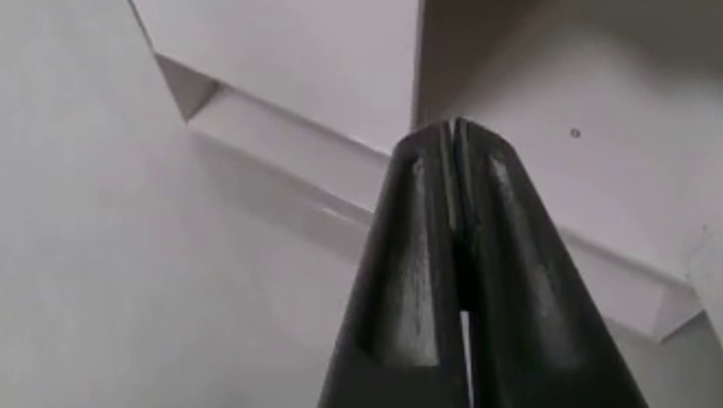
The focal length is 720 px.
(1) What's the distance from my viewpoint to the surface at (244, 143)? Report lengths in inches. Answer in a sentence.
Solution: I'd say 33 inches.
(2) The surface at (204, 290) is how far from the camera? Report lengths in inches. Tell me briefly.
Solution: Approximately 32 inches.
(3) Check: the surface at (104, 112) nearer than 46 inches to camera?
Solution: yes
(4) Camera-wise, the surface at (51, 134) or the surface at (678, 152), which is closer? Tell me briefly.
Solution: The surface at (678, 152), I think.
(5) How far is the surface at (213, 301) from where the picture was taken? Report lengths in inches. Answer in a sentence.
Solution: The surface at (213, 301) sits about 32 inches away.
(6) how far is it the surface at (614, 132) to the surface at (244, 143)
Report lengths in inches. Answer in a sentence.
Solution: The distance is about 16 inches.
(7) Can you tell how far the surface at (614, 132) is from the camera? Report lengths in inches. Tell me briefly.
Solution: Close to 27 inches.
